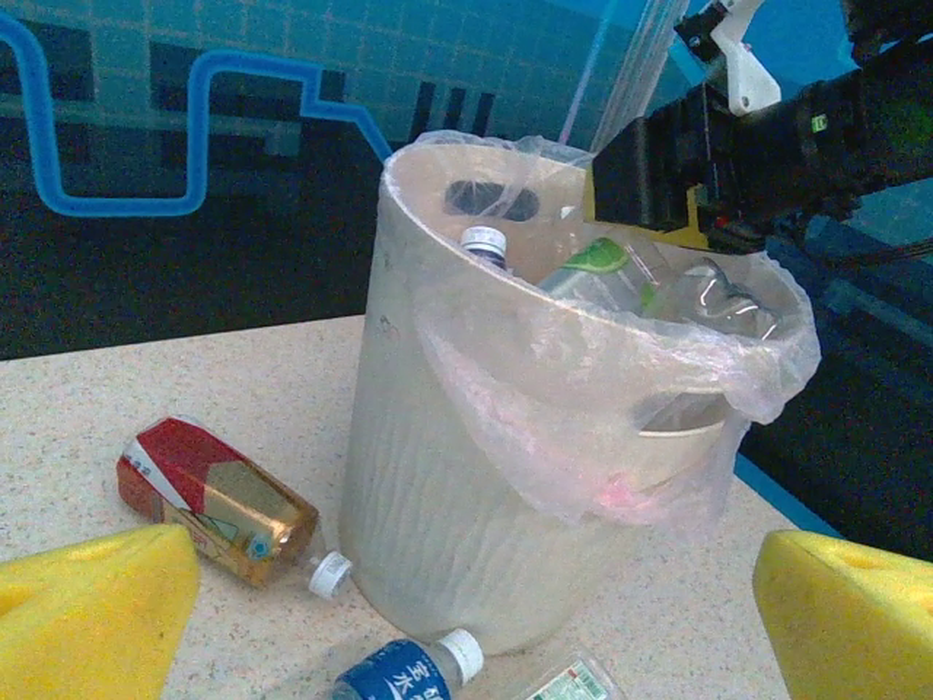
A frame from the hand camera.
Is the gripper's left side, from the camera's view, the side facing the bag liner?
no
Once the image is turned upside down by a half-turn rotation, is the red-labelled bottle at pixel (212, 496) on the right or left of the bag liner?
right
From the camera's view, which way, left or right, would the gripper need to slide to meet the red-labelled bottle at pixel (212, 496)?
left
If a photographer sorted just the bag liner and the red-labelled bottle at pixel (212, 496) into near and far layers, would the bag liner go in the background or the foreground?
the foreground
